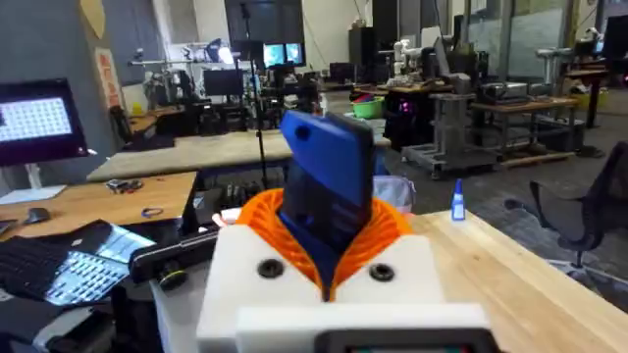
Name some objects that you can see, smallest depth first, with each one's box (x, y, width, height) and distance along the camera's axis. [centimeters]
- black keyboard: [0, 237, 129, 68], 78.0 cm
- blue glue bottle: [451, 178, 14, 44], 95.8 cm
- black computer mouse: [24, 208, 27, 17], 135.2 cm
- black office chair: [504, 142, 124, 148], 153.9 cm
- computer monitor: [0, 78, 88, 126], 159.1 cm
- black office chair: [109, 106, 23, 38], 295.4 cm
- computer monitor: [203, 70, 40, 26], 395.9 cm
- computer monitor: [330, 63, 26, 21], 551.3 cm
- computer monitor: [264, 44, 22, 24], 584.0 cm
- computer monitor: [286, 43, 18, 23], 593.6 cm

